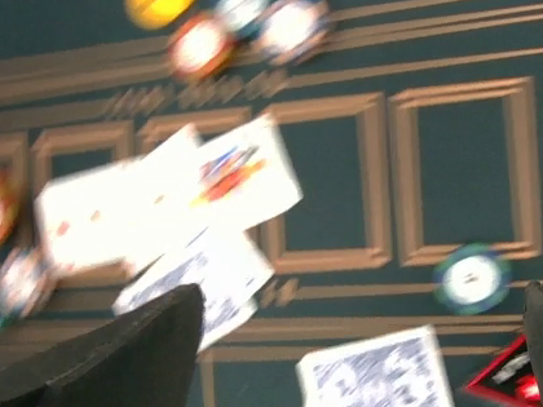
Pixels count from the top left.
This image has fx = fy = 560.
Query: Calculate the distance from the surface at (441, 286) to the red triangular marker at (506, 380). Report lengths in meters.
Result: Roughly 0.068 meters in a straight line.
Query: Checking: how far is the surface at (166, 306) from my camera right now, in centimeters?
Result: Its depth is about 12.7 centimeters.
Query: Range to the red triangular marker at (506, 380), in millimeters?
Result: About 311 millimeters.
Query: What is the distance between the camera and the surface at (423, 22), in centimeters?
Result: That's 34.6 centimeters.
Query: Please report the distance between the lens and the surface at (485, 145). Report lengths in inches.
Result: Close to 12.9 inches.
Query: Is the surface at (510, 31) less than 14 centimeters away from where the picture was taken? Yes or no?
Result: No.
